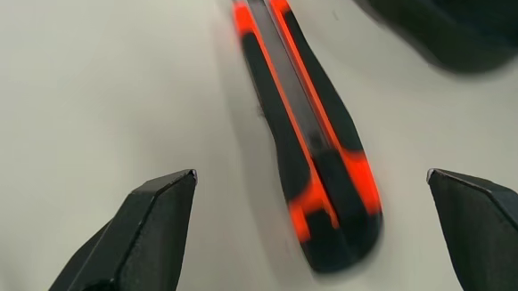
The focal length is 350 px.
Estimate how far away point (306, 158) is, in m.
0.15
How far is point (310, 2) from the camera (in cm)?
18.1
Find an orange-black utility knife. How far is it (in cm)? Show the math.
Location: (327, 180)
Edge pixels: (271, 131), (346, 110)
Span in the image = sqrt((346 - 271)^2 + (131 - 110)^2) = 78 px
Actual span: about 3.4 cm
Distance from the camera = focal length * actual span / span in the image = 350 * 3.4 / 78 = 15.3 cm
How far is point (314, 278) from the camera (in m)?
0.14
